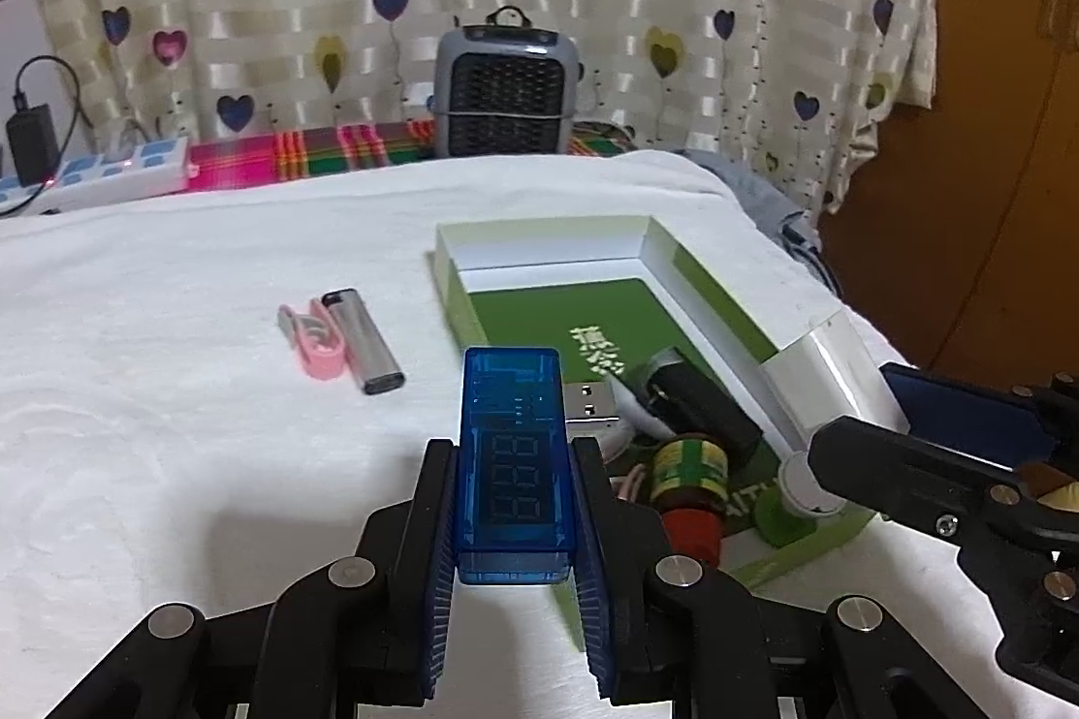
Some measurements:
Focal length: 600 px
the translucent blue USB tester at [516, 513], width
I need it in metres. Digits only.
0.02
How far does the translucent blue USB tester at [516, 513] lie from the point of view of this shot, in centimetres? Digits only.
10
